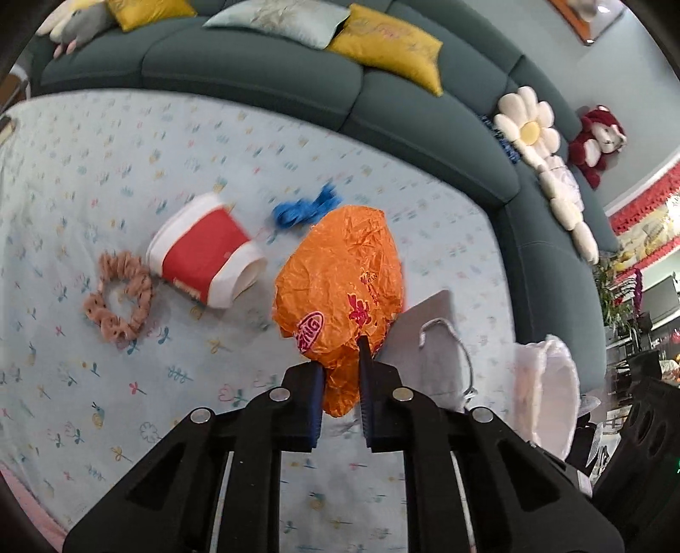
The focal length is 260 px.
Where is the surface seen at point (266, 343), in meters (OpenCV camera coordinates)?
(-0.062, 0.055, 0.206)

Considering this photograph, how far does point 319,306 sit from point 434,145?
2.586 ft

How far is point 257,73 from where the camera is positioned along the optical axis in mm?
526

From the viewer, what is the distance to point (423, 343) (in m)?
0.154

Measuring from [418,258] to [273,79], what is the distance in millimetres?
627

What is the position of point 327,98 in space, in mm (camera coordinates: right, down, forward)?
(-39, -493, 604)

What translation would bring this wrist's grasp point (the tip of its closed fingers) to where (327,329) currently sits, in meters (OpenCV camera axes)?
(-0.005, -0.014, -0.030)

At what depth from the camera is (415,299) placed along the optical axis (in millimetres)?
286

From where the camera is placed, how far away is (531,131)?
0.974 m

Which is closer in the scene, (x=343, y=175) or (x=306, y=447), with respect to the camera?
(x=306, y=447)

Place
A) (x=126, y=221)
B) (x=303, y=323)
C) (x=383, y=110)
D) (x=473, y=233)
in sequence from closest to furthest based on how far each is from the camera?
(x=303, y=323) < (x=126, y=221) < (x=473, y=233) < (x=383, y=110)

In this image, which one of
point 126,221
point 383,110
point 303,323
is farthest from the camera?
point 383,110

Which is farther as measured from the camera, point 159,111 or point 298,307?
point 159,111

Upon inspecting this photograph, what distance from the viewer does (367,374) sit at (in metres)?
0.091

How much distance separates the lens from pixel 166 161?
22.9 centimetres

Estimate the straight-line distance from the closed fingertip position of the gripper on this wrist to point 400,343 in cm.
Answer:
5.6

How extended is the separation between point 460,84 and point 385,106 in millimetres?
656

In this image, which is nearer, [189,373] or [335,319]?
[335,319]

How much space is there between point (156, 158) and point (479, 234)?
0.488 meters

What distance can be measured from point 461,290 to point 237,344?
0.278m

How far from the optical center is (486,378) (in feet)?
0.932

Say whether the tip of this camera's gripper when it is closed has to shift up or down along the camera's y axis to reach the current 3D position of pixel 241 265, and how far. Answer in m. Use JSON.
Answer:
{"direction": "up", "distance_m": 0.043}

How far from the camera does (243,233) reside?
0.197 metres

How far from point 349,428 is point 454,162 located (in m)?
0.822

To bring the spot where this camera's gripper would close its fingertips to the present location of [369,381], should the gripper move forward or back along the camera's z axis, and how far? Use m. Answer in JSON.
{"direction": "back", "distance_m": 0.044}

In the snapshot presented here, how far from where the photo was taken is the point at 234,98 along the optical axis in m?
0.574

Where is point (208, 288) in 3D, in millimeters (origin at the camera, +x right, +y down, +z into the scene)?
(-95, 8, 171)
